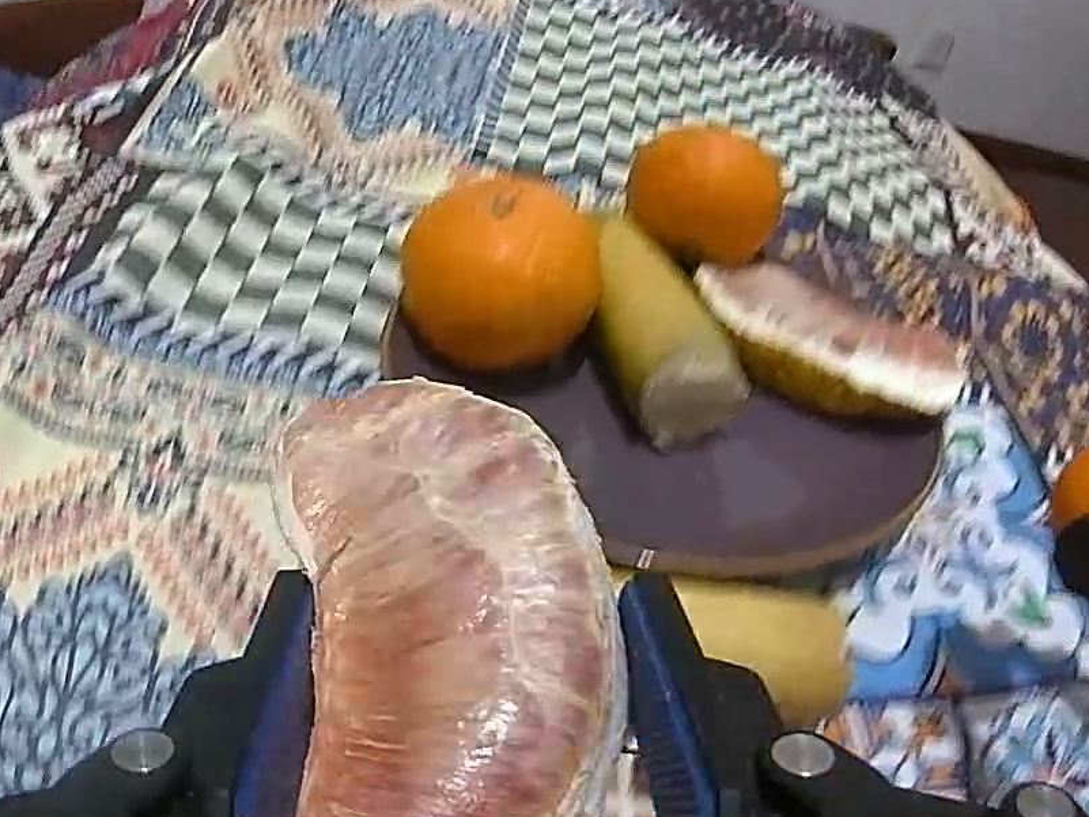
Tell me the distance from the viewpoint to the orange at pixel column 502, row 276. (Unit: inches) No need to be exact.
10
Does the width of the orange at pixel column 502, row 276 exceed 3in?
No
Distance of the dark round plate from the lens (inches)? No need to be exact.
10
